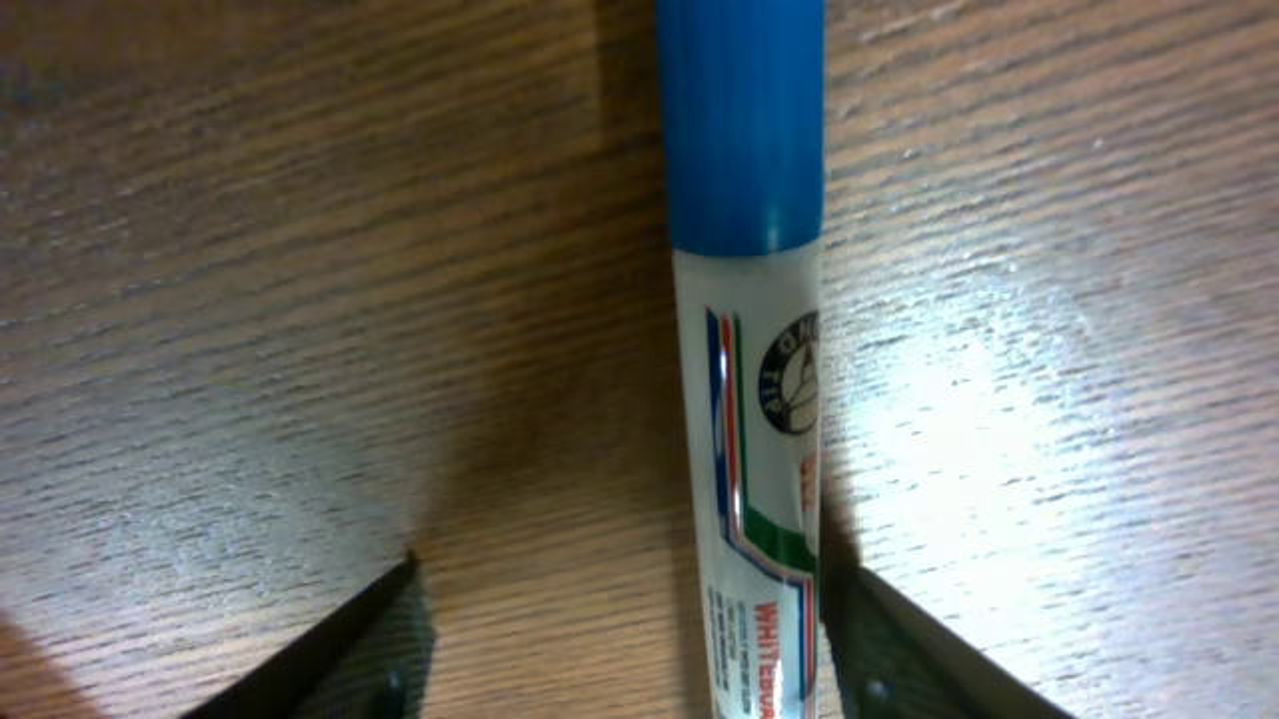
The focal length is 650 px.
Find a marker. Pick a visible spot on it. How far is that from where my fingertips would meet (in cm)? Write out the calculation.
Where the fingertips would meet: at (632, 595), depth ≈ 9.5 cm
Marker: at (740, 46), depth ≈ 5.4 cm
Forward = object depth − fingertip depth = 5.4 − 9.5 = -4.1 cm
Right of the fingertips ≈ 0.9 cm
Down from the fingertips ≈ -6.1 cm
Distance = √(forward² + right² + down²) = √((-4.1)² + 0.9² + (-6.1)²) = 7.4 cm
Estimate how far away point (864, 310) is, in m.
0.08
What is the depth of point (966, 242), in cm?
7.4
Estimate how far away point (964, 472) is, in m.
0.09
